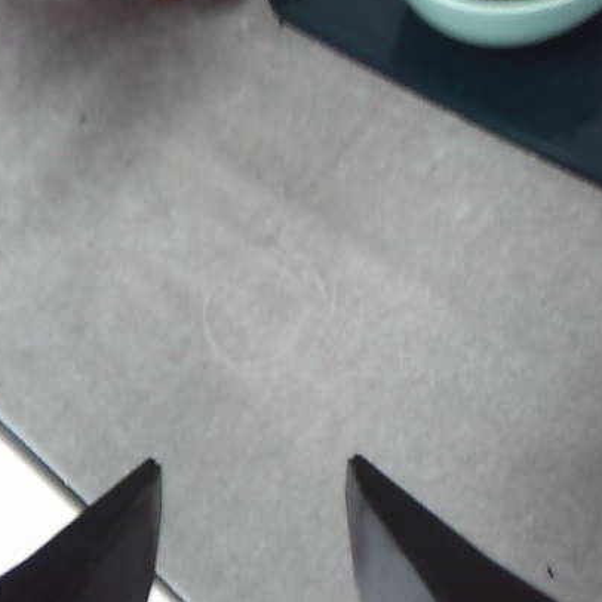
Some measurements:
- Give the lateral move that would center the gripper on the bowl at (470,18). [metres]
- 0.091 m to the right
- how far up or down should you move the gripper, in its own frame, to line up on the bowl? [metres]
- 0.088 m up
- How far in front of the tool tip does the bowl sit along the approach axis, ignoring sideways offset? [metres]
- 0.200 m
